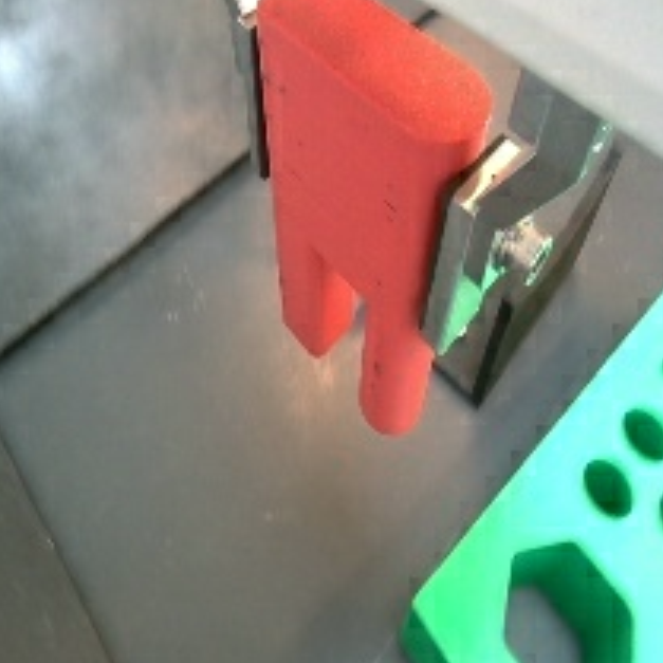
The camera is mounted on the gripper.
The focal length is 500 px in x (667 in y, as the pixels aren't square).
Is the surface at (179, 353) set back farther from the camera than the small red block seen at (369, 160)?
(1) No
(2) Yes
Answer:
(2)
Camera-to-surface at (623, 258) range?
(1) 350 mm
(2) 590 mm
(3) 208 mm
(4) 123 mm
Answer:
(1)
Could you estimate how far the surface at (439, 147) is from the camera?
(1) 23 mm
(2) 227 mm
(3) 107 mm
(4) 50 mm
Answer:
(3)
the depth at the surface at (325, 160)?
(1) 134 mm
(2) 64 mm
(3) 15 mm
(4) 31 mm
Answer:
(1)
